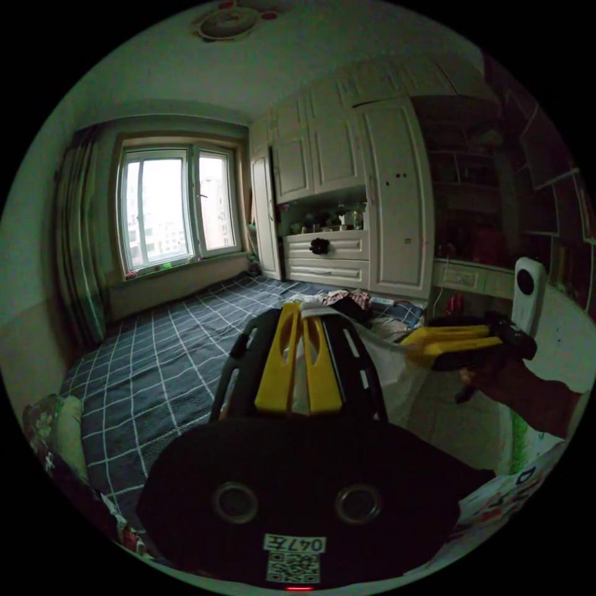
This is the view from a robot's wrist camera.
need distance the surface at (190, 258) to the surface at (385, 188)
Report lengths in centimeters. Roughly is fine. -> around 264 cm
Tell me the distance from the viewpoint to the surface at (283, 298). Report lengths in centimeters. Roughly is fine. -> around 199 cm
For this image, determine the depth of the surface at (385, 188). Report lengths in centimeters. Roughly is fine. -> around 143 cm
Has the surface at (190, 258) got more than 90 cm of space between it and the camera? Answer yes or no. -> yes
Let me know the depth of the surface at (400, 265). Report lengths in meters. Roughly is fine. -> around 1.67 m
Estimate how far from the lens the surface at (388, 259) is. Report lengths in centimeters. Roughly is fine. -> around 172 cm
